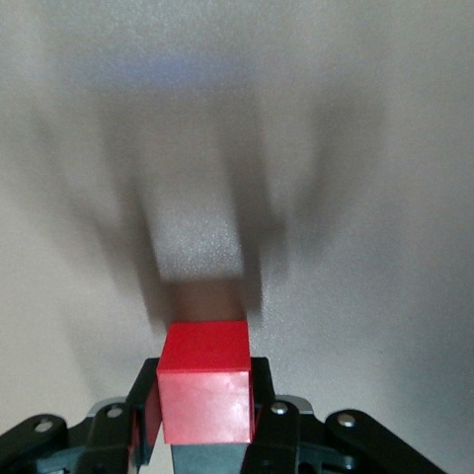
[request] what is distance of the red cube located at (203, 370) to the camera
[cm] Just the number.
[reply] 13.6
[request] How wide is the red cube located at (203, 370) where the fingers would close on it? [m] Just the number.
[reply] 0.033
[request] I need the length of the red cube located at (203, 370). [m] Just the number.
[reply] 0.047
